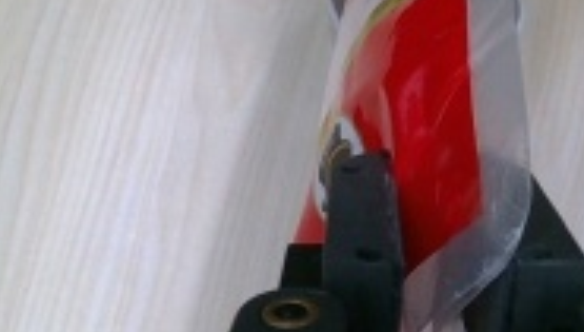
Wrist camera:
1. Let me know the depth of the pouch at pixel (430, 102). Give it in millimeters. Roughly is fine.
103
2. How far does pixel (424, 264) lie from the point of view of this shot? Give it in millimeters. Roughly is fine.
95
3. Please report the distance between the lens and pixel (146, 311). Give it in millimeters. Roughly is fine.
364
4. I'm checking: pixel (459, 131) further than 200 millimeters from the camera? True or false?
false
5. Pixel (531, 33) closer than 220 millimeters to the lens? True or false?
false
